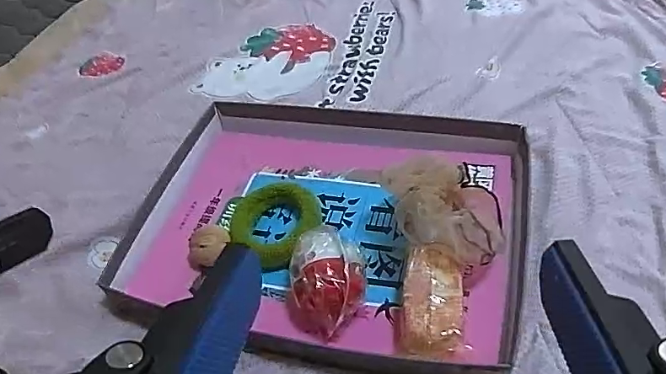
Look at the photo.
Hey, how wide's the red-wrapped snack seen at (326, 269)? Tell me briefly.
I'd estimate 5.3 centimetres.
Distance between the red-wrapped snack seen at (326, 269) and the green hair scrunchie seen at (275, 254) please
Tell me briefly.
About 6.8 centimetres, straight-line.
Depth reading at the green hair scrunchie? Tell me briefly.
Around 36.6 centimetres.
